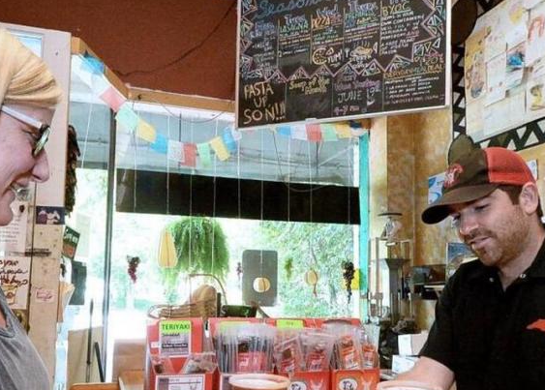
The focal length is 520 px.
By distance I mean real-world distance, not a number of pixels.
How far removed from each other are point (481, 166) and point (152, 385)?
1.30 meters

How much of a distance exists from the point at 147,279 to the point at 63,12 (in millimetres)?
2149

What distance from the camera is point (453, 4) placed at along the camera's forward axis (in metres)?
4.33

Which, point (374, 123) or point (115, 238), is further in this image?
point (374, 123)

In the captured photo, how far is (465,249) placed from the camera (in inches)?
152

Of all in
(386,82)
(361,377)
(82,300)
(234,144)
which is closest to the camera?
(361,377)

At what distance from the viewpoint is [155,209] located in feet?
13.8

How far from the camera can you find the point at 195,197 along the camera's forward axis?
4367mm

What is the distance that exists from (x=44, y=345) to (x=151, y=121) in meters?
2.30

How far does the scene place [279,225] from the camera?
15.1 ft

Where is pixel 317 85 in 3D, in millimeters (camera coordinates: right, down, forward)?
(279, -674, 3317)

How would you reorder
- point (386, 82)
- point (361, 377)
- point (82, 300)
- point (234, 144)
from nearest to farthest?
point (361, 377) < point (386, 82) < point (82, 300) < point (234, 144)

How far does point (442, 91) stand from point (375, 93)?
0.40m

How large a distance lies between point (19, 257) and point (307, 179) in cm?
277

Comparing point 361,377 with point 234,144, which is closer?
point 361,377

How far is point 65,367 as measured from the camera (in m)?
3.47

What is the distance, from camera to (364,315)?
4.71 metres

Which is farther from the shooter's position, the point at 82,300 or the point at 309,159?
the point at 309,159

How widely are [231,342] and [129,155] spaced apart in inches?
122

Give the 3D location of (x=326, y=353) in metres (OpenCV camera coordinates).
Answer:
(0.16, 0.47, 1.49)

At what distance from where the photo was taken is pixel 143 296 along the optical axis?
409 cm

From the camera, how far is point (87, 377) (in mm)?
3793

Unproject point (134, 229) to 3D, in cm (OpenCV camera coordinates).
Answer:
(-111, 29, 414)
